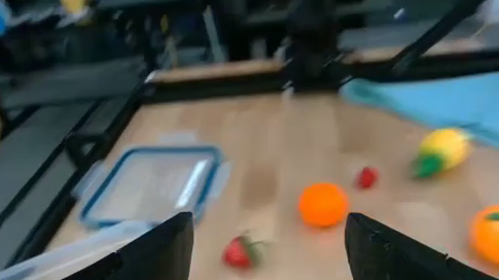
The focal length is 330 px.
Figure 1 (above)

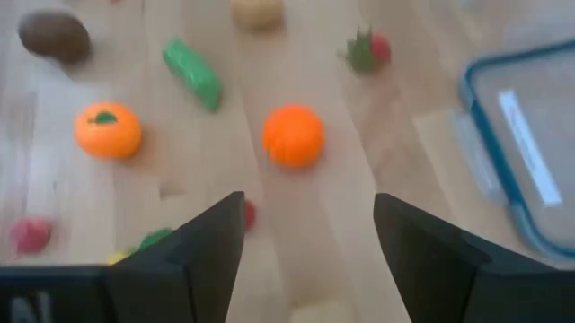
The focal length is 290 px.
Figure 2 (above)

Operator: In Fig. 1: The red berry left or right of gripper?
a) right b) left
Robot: a
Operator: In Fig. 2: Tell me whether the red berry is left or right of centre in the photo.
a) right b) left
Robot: a
